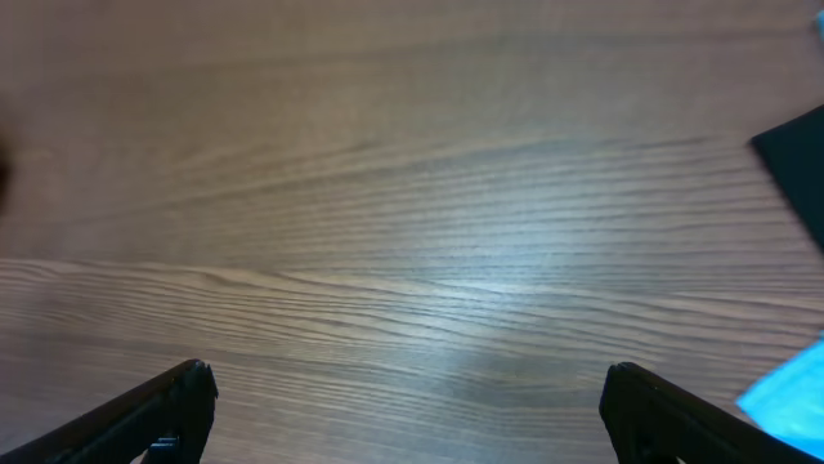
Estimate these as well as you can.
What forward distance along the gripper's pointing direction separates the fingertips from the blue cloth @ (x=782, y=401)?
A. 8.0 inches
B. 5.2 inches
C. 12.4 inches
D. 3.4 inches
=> B
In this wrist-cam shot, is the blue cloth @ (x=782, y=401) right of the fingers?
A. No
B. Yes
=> B
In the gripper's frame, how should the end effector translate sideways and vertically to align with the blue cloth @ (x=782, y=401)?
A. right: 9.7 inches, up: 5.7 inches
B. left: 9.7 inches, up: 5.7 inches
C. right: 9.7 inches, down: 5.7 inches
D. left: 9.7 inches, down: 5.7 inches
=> C
